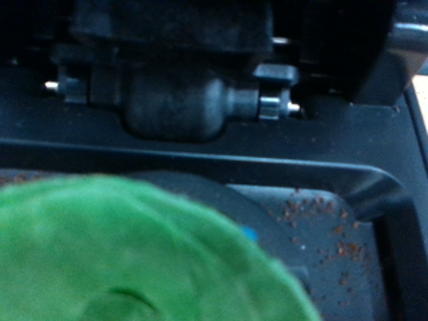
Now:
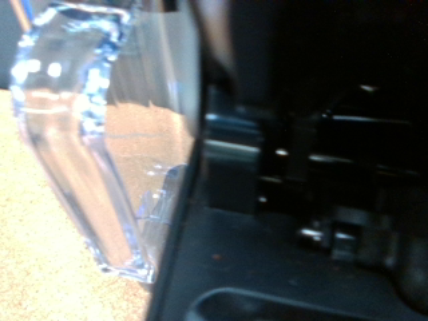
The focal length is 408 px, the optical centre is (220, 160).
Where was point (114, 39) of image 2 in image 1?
out of view
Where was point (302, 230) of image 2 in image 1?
[46, 83]
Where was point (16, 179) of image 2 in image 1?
out of view
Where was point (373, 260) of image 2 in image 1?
[103, 99]
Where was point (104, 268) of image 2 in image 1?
out of view
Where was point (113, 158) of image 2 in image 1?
out of view
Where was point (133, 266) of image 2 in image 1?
out of view
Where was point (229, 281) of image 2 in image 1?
out of view
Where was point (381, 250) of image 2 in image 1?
[109, 89]
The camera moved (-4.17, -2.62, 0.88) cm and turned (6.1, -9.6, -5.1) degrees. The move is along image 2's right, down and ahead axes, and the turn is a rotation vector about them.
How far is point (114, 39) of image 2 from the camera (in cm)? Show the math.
Match in image 1: out of view, so can't triangulate
Estimated depth ≈ 12.6 cm
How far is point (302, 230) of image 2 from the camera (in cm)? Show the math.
Match in image 1: (46, 83)
Lens distortion: small
Corrected for the turn = (46, 83) rotated by (-6.1, 9.6, 5.1) degrees = (129, 119)
Shift in x = 129 - 302 = -173 px
Pixels from centre = 129 - 220 = -91 px
Depth = (focal length × move right - pixels from centre × move ahead) / shift = (408 × (-4.17) - (-91) × 0.88) / (-173) = (-1701.36 - (-80.08)) / (-173) = -1621.28 / (-173) = 9.4 cm
